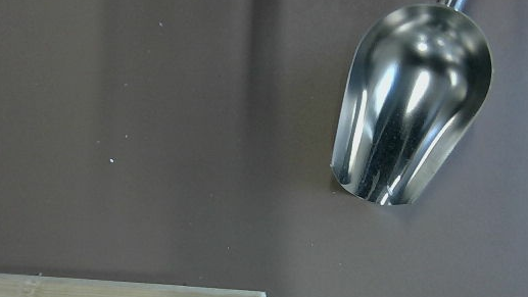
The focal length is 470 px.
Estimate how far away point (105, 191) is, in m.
0.387
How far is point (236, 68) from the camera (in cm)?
38.2
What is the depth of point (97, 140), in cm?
38.9
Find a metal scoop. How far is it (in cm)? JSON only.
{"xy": [419, 77], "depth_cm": 34.6}
